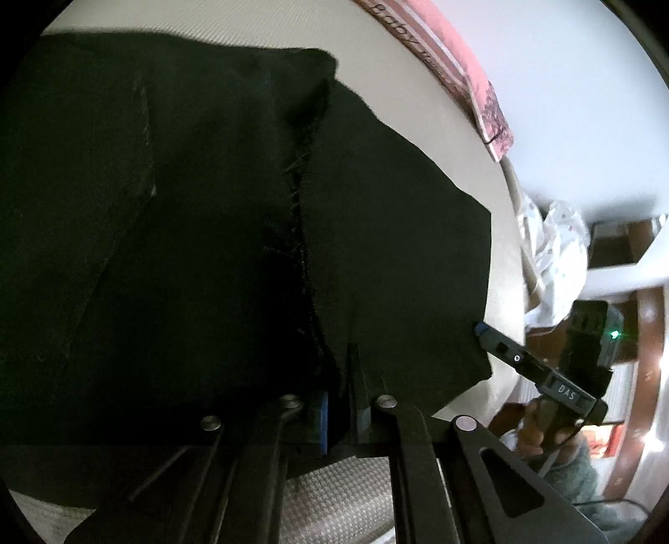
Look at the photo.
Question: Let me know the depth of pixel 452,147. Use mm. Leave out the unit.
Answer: 292

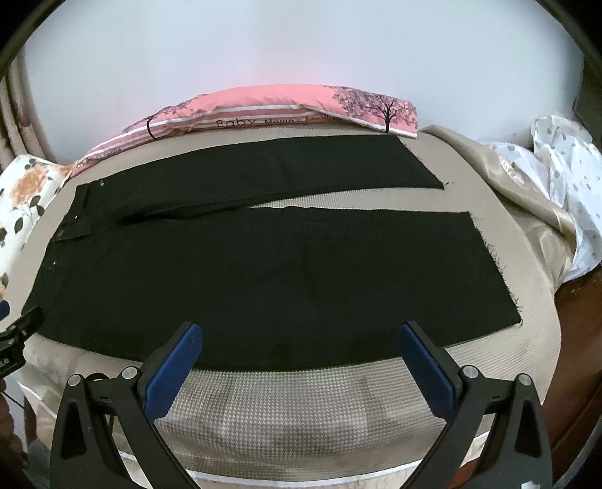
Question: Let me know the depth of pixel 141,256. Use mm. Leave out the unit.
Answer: 248

